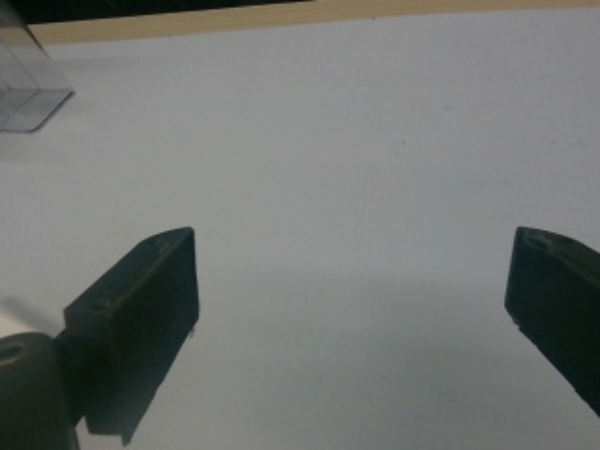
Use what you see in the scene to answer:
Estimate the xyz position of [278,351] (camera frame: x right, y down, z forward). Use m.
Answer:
(-0.009, 0.057, 0.183)

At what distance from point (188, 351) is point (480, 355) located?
0.129m

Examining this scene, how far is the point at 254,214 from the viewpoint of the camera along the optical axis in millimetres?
236

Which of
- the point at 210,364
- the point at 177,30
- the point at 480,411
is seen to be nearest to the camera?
the point at 480,411

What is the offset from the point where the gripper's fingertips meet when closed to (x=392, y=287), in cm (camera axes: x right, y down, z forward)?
(3.1, 2.3, 7.8)

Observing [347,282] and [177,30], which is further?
[177,30]

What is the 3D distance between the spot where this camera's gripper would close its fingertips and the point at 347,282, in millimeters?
88

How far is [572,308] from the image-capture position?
0.074 m

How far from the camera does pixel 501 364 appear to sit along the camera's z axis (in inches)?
6.28

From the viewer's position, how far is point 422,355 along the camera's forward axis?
0.168 meters

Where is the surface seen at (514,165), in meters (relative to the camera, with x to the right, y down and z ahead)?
(0.118, -0.032, 0.219)

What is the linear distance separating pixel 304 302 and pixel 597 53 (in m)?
0.254

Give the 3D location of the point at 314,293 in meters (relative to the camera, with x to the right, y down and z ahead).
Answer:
(0.007, 0.033, 0.197)

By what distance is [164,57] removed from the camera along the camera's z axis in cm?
38.0

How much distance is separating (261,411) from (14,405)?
0.434 ft

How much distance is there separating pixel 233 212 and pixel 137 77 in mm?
206

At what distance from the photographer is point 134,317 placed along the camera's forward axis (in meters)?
0.070

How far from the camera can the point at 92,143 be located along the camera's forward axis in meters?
0.317

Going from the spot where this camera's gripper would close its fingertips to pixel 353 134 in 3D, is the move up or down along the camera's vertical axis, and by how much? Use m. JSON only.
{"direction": "up", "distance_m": 0.065}

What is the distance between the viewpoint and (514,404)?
0.150 metres

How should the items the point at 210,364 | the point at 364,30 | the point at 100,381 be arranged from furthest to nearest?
the point at 364,30 > the point at 210,364 > the point at 100,381

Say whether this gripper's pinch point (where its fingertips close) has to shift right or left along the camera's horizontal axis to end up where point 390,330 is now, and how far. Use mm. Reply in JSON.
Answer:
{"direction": "right", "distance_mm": 27}

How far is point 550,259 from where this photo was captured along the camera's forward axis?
3.12 inches

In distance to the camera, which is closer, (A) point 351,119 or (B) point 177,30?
(A) point 351,119

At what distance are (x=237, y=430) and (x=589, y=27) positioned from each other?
1.115 ft

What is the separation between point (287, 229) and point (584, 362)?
16.4 cm

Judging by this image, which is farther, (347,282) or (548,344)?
(347,282)
